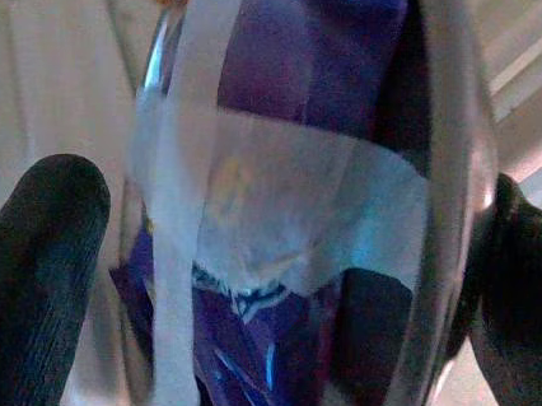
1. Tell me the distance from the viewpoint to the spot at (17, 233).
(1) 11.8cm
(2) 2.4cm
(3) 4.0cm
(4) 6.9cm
(4)
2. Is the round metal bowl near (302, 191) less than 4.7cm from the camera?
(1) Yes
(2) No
(2)
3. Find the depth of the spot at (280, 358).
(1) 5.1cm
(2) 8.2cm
(2)
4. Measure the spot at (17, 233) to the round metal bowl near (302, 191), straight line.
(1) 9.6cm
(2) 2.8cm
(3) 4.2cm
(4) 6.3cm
(3)
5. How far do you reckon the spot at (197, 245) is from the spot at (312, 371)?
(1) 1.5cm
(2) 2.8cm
(2)
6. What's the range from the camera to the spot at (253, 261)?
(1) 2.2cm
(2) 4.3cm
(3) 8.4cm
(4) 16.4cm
(3)
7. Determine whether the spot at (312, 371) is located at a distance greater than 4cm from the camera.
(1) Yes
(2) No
(1)
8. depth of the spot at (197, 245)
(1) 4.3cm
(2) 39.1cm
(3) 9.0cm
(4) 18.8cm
(3)
